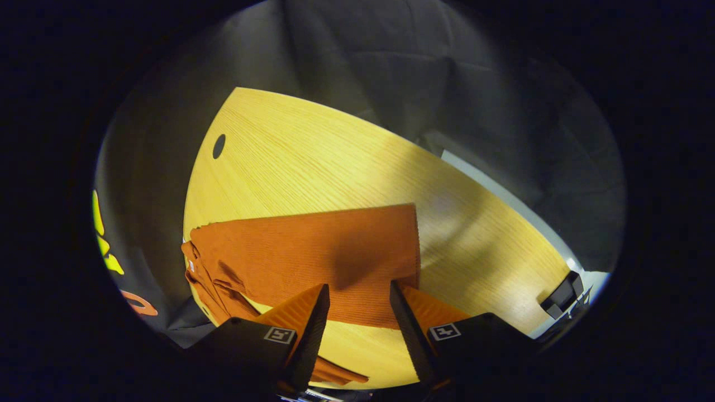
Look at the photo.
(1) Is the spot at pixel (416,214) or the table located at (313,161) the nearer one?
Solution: the spot at pixel (416,214)
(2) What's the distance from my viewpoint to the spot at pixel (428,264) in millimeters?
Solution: approximately 122 mm
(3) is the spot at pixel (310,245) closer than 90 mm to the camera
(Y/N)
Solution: N
